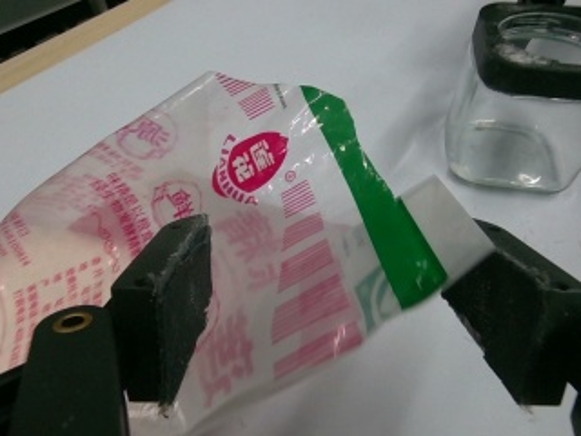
Is the jar @ (536,100) more remote from the camera than the bag @ (273,218)? (Y/N) -> Y
The spot at pixel (180,26) is how far from the jar @ (536,100)? -> 348 mm
What's the range from the camera to the spot at pixel (523,342)? -> 72 mm
Checking: how far is the spot at pixel (389,346) from my camera right now? -> 181 mm
